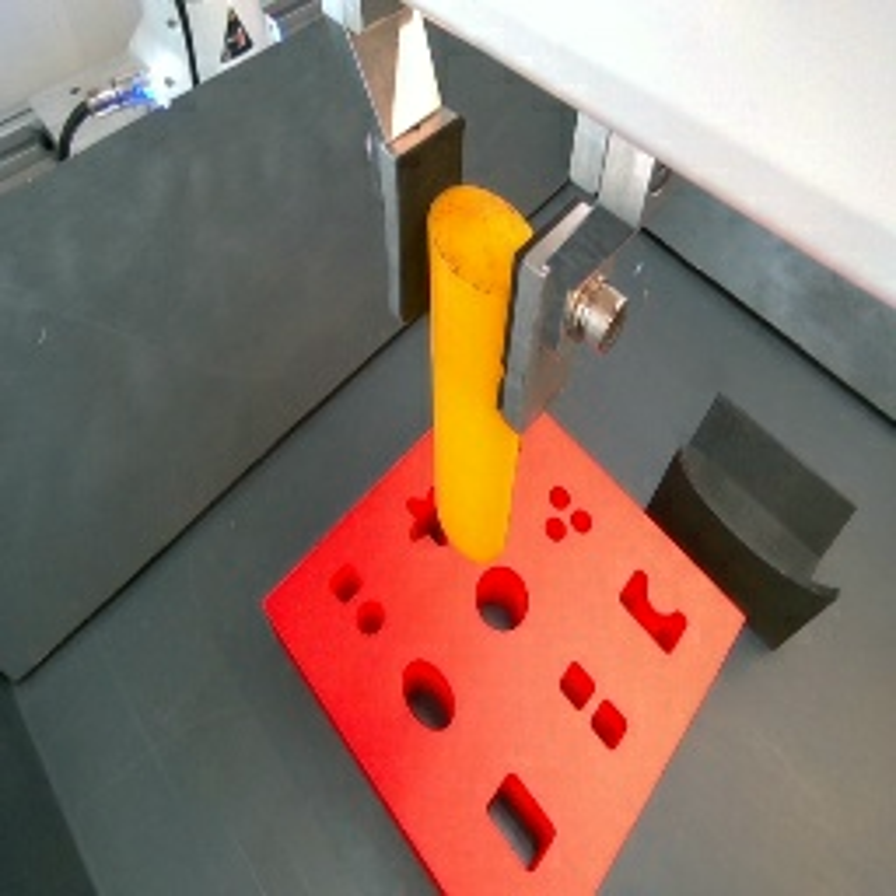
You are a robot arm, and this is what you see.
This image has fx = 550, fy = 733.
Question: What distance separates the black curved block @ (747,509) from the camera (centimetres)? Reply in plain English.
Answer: It's roughly 45.3 cm from the lens.

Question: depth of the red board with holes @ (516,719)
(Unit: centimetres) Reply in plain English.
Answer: Depth: 33.0 cm.

